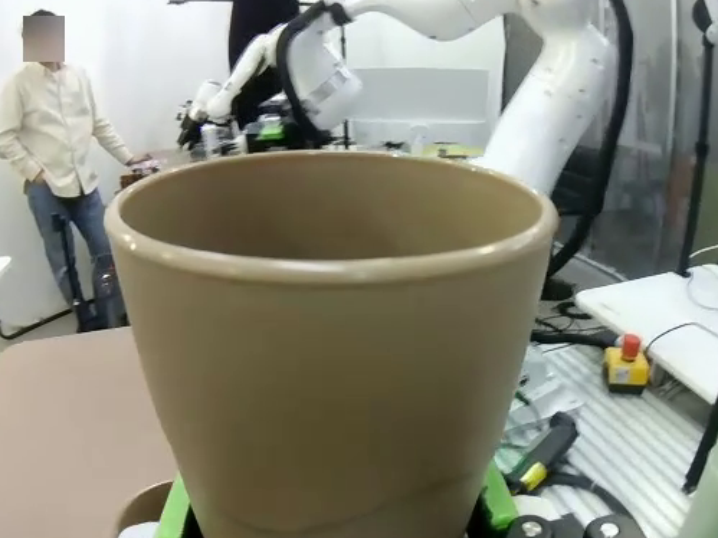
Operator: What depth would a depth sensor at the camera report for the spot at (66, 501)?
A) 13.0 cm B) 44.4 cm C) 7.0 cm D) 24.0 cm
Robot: B) 44.4 cm
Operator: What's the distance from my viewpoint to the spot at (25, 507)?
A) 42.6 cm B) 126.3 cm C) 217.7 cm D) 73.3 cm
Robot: A) 42.6 cm
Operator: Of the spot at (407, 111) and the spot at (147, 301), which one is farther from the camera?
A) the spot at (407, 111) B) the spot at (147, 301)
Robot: A) the spot at (407, 111)
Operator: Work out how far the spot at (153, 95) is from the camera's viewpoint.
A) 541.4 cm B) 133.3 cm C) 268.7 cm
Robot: C) 268.7 cm
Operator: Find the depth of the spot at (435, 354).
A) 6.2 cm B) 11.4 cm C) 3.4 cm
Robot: A) 6.2 cm
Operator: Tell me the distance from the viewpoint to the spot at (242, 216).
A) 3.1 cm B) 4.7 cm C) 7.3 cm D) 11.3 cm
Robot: D) 11.3 cm
